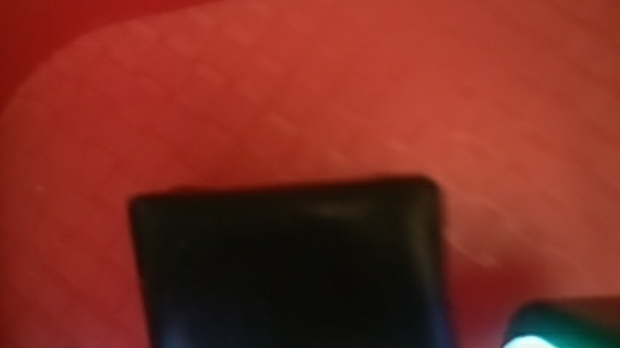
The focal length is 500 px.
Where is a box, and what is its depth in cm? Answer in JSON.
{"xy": [297, 326], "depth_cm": 6.6}
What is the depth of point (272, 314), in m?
0.067
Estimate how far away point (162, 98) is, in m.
0.092
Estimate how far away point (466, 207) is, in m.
0.089
